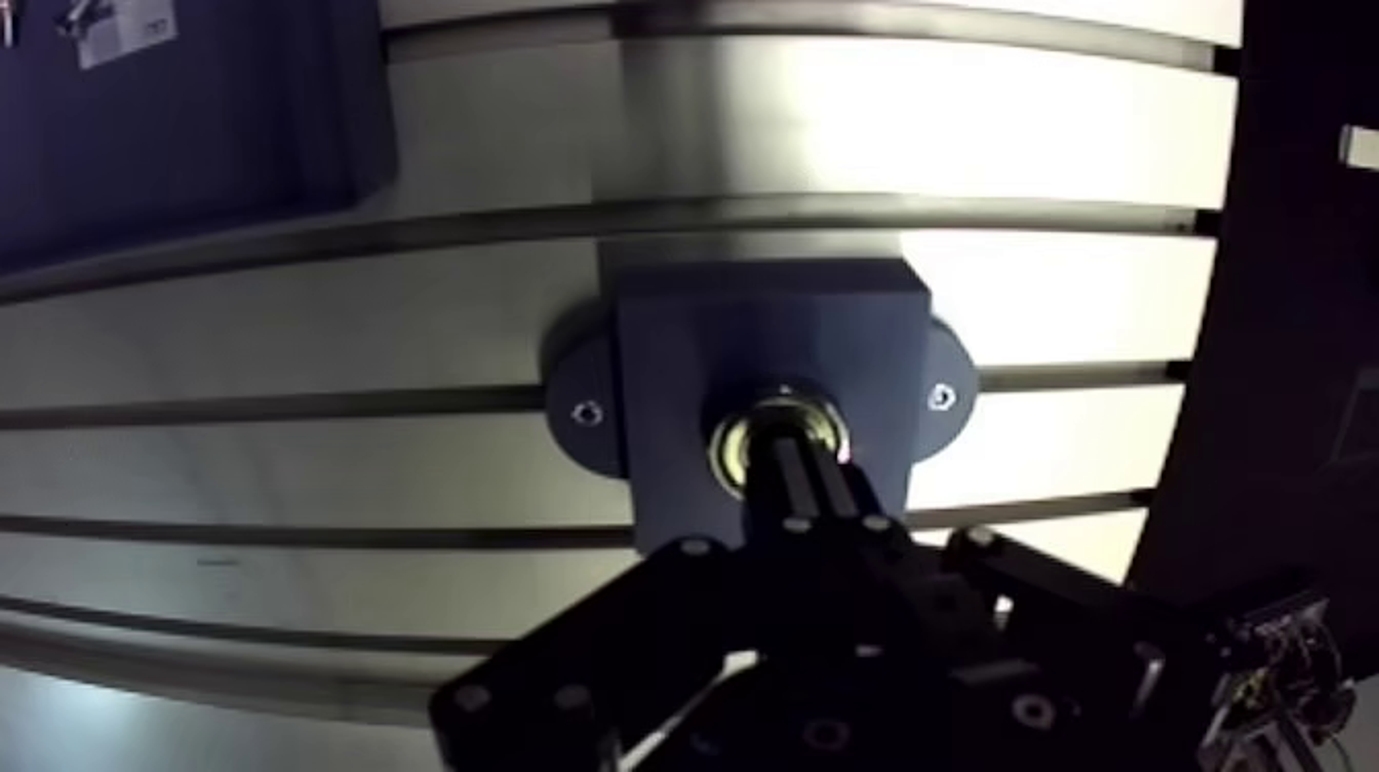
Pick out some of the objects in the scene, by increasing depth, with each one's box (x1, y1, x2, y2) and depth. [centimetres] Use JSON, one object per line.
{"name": "dark blue block", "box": [0, 0, 396, 271], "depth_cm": 17.2}
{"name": "dark blue block", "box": [614, 259, 930, 552], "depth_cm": 18.3}
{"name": "silver metal part", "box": [928, 382, 958, 413], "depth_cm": 20.8}
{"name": "silver metal part", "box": [570, 400, 605, 427], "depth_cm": 21.1}

